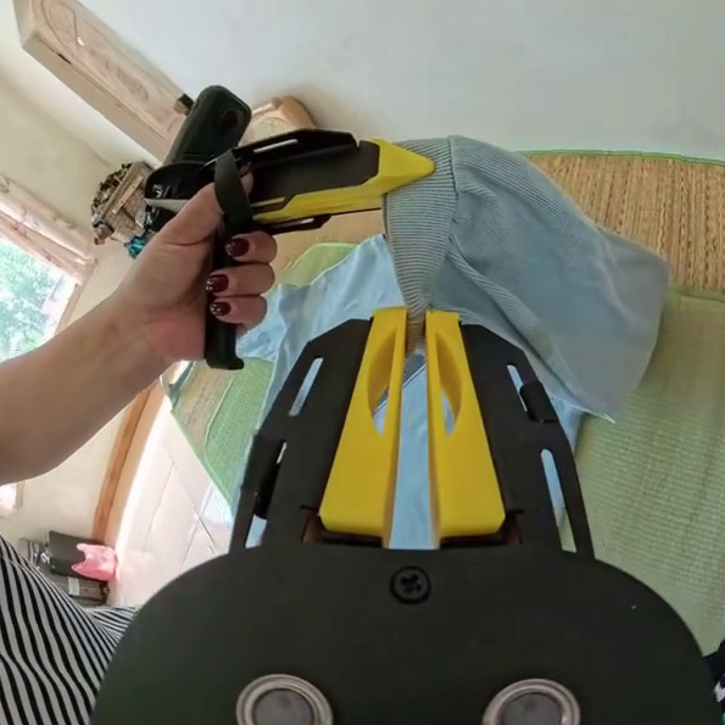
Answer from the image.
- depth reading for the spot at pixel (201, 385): 43.5 inches.
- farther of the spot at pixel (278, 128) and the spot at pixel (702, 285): The spot at pixel (278, 128).
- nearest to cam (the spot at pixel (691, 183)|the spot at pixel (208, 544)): The spot at pixel (691, 183).
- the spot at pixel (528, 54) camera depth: 14.9 inches.
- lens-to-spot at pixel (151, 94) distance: 46.1 inches.
